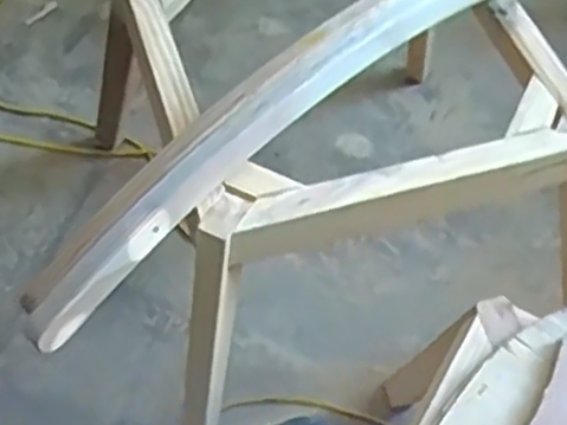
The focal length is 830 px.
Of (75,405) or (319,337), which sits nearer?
(75,405)

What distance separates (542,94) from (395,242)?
431mm

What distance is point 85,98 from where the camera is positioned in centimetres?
150.0

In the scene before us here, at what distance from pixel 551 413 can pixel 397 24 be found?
456mm

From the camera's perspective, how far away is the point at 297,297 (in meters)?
1.212

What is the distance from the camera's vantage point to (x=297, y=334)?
1.199 meters

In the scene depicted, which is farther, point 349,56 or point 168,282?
point 168,282

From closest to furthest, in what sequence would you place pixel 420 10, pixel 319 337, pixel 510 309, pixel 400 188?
pixel 510 309
pixel 400 188
pixel 420 10
pixel 319 337

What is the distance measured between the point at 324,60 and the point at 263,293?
0.450 metres

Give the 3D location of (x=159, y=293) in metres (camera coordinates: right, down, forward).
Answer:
(-0.181, 0.117, 1.216)

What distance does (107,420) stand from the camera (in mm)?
1078

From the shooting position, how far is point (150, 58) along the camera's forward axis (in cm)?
100.2

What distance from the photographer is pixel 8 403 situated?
1.113 m

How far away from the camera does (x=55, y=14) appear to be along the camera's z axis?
163.5 cm

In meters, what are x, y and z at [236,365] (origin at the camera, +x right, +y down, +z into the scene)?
(-0.066, 0.214, 1.166)

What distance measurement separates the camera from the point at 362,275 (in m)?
1.247

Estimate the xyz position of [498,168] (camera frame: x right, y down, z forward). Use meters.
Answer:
(0.225, -0.046, 0.863)

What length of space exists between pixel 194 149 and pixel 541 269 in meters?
0.635

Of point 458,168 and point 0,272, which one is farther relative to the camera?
point 0,272

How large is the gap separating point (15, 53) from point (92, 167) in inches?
14.39

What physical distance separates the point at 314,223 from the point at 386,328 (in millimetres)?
422

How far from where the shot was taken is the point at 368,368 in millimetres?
1195

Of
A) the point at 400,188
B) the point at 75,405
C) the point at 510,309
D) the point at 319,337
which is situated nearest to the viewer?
the point at 510,309
